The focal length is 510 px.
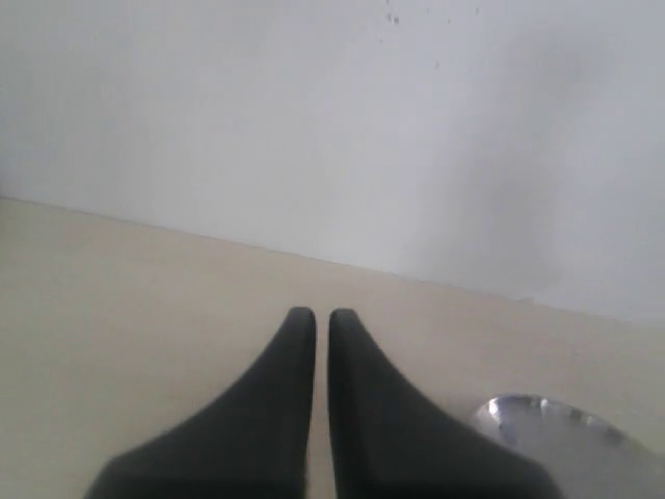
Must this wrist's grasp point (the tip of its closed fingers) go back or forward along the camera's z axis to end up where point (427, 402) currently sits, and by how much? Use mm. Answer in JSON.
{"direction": "back", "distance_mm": 46}

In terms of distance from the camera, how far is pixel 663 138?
62.5cm

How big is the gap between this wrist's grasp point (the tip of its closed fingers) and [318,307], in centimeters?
46.8

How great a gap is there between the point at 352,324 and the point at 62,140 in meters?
0.608

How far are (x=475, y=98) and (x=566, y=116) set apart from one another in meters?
0.114

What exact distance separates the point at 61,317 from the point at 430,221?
1.417ft

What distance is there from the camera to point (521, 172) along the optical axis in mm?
638

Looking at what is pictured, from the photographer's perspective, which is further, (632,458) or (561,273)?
(561,273)

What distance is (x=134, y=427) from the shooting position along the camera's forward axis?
37.1 cm

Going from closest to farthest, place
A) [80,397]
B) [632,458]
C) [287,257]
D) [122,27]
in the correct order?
[80,397] → [632,458] → [122,27] → [287,257]

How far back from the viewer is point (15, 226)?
610mm

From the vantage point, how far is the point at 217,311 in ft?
1.750

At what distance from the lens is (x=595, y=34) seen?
22.41 inches

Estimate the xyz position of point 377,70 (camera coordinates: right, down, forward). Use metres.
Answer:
(0.053, -0.176, 0.579)

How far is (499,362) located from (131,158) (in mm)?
485

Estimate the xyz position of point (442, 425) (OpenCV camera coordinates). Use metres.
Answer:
(0.014, 0.025, 0.065)

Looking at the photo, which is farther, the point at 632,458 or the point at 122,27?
the point at 122,27

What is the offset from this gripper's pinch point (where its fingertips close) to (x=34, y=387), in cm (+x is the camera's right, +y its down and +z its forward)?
(-22.3, 8.9, 26.8)

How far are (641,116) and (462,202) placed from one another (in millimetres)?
226

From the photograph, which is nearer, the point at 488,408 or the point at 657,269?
the point at 488,408

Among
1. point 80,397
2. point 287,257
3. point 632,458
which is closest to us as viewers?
point 80,397

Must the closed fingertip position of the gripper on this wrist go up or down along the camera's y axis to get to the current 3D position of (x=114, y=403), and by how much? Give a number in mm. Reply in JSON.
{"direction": "down", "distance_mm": 102}

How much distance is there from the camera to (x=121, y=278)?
21.79 inches

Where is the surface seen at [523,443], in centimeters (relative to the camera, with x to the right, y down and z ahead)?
(17.0, 19.1, 45.5)

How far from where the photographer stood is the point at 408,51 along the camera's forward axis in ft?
1.875

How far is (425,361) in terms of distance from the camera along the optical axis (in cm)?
53.4

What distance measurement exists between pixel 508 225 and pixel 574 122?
146 millimetres
